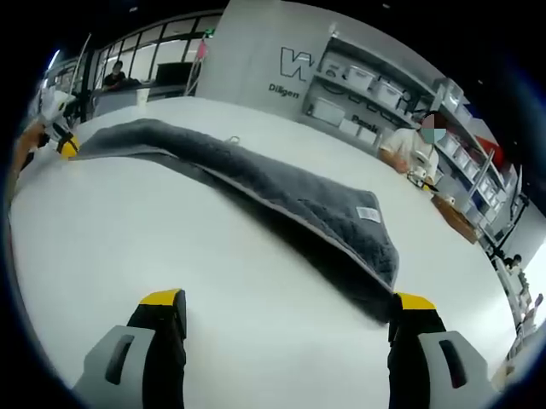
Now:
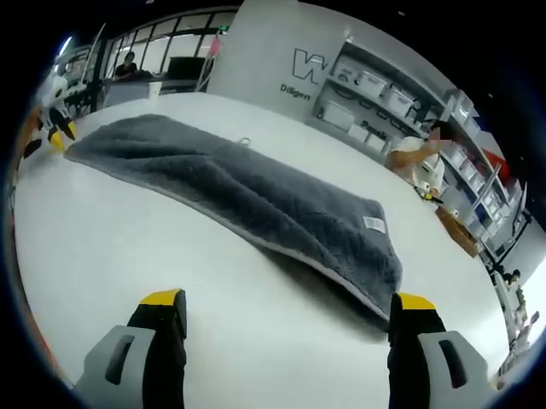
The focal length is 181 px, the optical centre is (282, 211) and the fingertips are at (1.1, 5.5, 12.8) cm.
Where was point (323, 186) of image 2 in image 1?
[316, 179]
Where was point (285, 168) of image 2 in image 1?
[276, 163]
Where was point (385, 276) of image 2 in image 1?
[380, 265]
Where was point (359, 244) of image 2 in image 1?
[352, 233]
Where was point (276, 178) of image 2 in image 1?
[267, 173]
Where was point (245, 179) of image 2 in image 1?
[237, 175]
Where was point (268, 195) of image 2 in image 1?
[260, 189]
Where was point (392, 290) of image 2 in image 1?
[389, 279]
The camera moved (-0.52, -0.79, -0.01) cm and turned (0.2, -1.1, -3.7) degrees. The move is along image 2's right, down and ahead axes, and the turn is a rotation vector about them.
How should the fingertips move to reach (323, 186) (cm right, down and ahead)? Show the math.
Match in image 1: (316, 179)
Lens distortion: small
Corrected for the turn = (316, 179) rotated by (-0.2, 1.1, 3.7) degrees = (322, 182)
Disparity in y = 182 - 186 = -4 px, too small to triangulate
Depth by eye ≈ 35.6 cm
Right of the camera ≈ 8.2 cm
Down from the camera ≈ -5.2 cm
Offset = (right, down, depth) - fingertips = (8.2, -5.2, 35.6) - (1.1, 5.5, 12.8) = (7.1, -10.7, 22.8) cm
Between the fingers? no
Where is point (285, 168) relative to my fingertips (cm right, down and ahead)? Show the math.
Match in image 1: (276, 163)
Lens distortion: small
Corrected for the turn = (276, 163) rotated by (-0.2, 1.1, 3.7) degrees = (283, 164)
Disparity in y = 164 - 168 = -4 px, too small to triangulate
Depth by eye ≈ 35.6 cm
Right of the camera ≈ 0.5 cm
Down from the camera ≈ -8.8 cm
Offset = (right, down, depth) - fingertips = (0.5, -8.8, 35.6) - (1.1, 5.5, 12.8) = (-0.6, -14.3, 22.8) cm
Between the fingers? no
